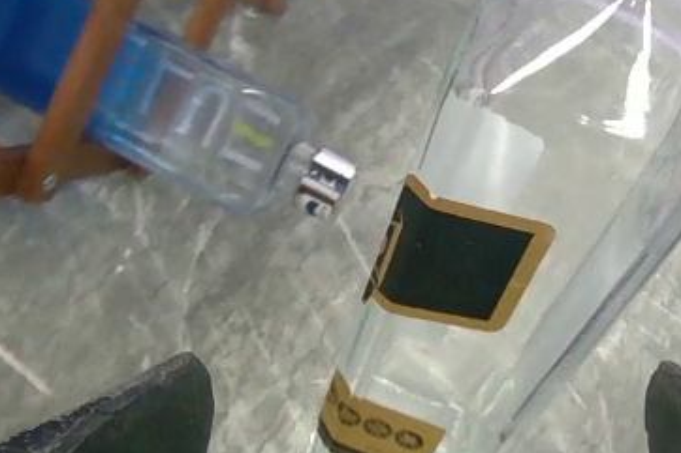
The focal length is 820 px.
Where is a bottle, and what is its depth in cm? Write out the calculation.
Location: (563, 181)
Opposite edges: (418, 163), (655, 268)
Apparent size = sqrt((655 - 418)^2 + (268 - 163)^2) = 259 px
Real size: about 6.1 cm
Depth = focal length * real size / apparent size = 820 * 6.1 / 259 = 19.3 cm
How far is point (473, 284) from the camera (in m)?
0.200
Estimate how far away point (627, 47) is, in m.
0.162
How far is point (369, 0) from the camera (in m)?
0.580
